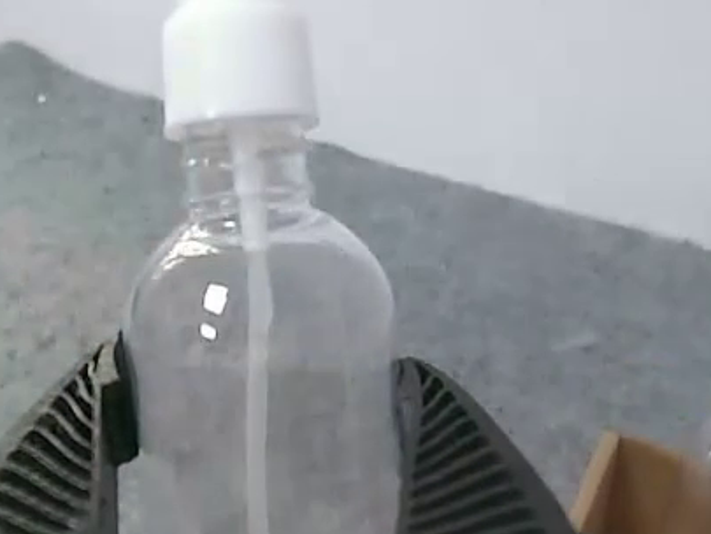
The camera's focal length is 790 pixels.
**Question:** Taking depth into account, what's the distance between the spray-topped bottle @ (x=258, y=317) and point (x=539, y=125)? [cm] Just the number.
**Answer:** 37

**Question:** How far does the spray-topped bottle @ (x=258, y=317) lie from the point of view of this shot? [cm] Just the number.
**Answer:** 12

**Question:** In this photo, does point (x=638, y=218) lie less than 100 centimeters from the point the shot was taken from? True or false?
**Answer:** true

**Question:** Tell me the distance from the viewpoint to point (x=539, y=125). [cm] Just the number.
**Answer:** 46

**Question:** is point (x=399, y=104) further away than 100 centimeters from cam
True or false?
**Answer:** false

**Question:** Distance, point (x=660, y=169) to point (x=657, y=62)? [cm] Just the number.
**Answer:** 6

